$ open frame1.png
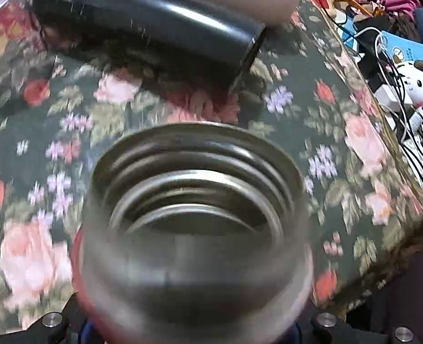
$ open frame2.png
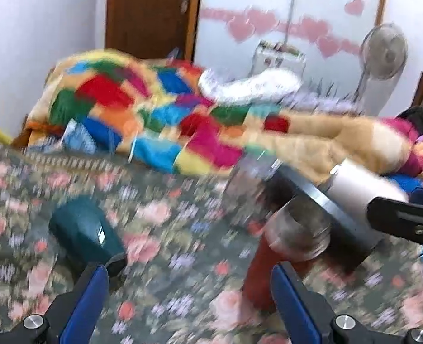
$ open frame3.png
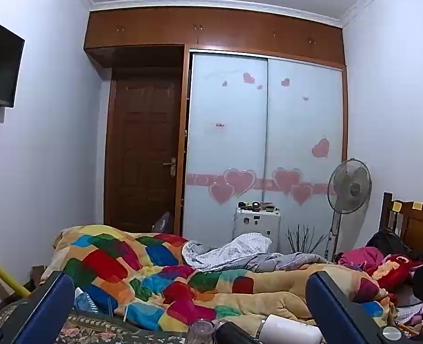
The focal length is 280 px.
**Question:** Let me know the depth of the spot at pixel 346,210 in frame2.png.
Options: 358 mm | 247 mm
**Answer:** 358 mm

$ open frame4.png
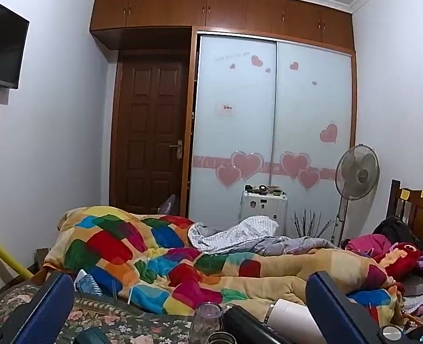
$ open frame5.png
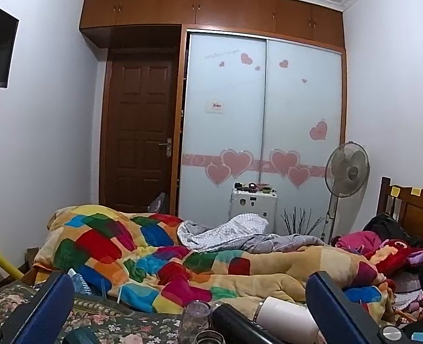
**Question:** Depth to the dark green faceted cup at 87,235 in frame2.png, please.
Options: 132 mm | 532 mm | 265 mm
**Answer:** 265 mm

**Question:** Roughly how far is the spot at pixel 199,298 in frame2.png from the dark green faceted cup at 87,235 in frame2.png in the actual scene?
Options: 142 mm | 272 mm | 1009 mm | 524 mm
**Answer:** 142 mm

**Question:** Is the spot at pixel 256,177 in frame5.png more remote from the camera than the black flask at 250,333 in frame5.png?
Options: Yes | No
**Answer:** Yes

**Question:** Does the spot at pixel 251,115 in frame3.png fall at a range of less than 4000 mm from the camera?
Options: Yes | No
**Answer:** Yes

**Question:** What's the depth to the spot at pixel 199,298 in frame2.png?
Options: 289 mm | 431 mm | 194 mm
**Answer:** 289 mm

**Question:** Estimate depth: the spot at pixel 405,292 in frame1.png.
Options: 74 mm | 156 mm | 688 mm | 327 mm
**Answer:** 327 mm

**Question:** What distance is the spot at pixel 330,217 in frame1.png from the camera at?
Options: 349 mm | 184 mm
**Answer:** 184 mm

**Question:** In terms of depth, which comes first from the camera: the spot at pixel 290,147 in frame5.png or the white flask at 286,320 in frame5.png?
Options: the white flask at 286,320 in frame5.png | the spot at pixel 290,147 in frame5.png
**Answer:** the white flask at 286,320 in frame5.png

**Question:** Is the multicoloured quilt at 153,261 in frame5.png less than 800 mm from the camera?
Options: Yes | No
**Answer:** No

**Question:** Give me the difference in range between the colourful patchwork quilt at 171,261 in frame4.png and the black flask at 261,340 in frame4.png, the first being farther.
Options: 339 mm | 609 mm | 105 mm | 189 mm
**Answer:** 609 mm

